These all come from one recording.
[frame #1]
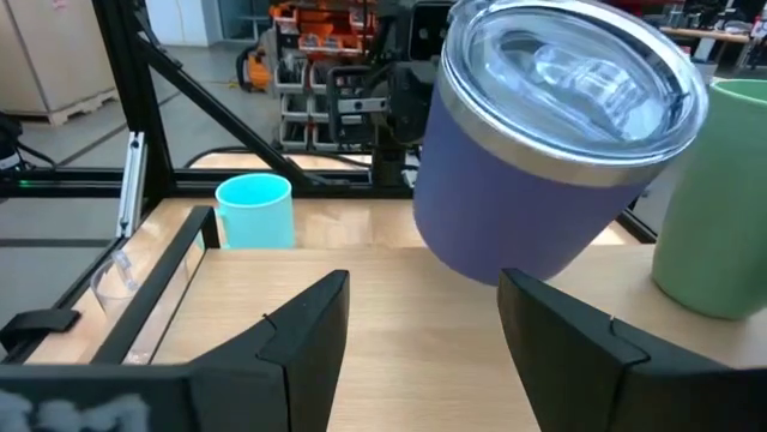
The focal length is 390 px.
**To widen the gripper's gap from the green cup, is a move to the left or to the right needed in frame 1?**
Left

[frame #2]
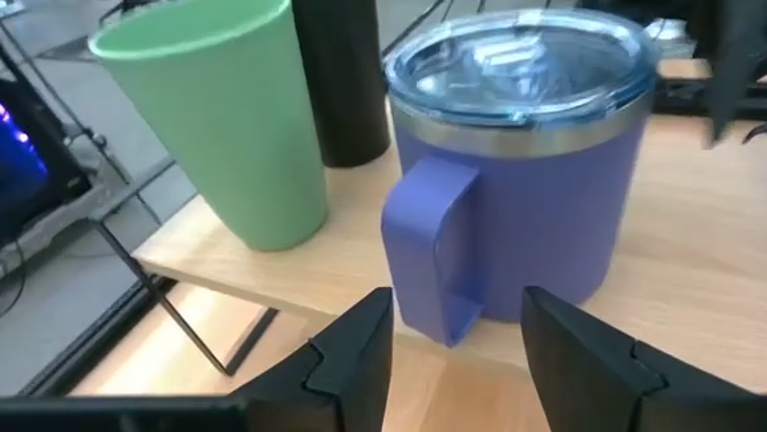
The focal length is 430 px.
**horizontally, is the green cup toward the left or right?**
Left

